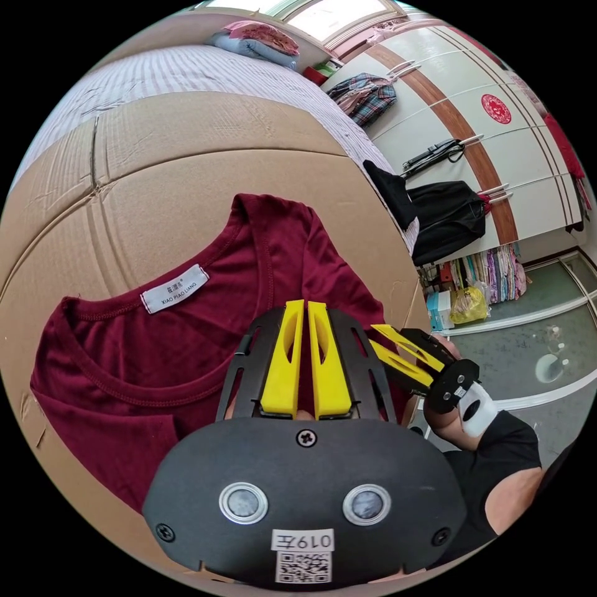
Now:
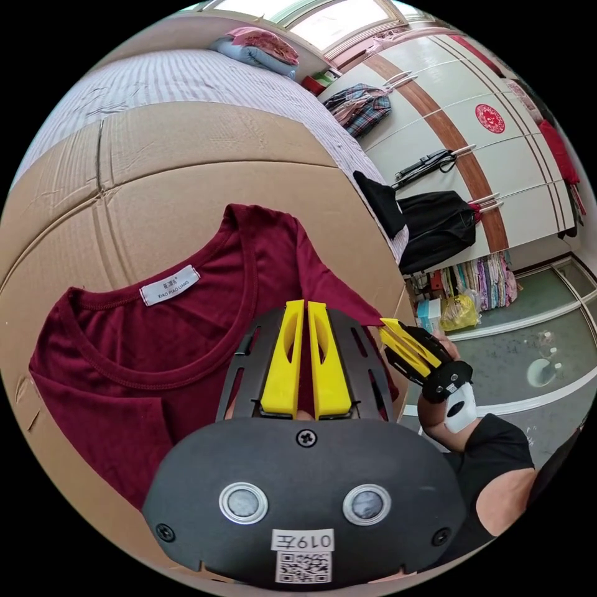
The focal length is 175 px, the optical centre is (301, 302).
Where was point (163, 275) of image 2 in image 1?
[166, 278]
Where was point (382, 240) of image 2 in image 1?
[396, 231]
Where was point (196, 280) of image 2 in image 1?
[205, 282]
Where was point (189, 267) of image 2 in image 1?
[196, 266]
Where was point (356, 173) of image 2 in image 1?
[366, 162]
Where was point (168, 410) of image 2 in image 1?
[181, 427]
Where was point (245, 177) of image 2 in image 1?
[253, 166]
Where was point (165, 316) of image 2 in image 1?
[171, 325]
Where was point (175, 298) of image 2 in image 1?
[181, 303]
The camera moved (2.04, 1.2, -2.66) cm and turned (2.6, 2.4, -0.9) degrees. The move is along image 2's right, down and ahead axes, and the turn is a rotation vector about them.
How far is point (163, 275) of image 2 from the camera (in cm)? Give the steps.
Same point in image 1: (166, 278)
Lens distortion: too large to triangulate
Depth ≈ 19.0 cm
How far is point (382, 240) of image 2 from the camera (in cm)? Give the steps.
Same point in image 1: (396, 231)
Lens distortion: too large to triangulate
Depth ≈ 71.2 cm
